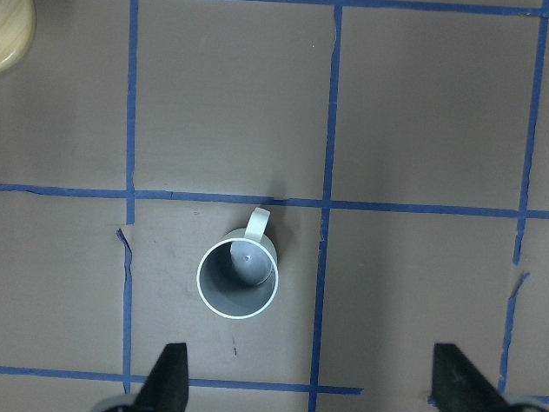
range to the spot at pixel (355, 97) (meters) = 0.481
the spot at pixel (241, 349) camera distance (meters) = 0.512
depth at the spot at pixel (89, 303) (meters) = 0.508
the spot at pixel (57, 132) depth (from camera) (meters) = 0.488
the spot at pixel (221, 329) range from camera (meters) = 0.510
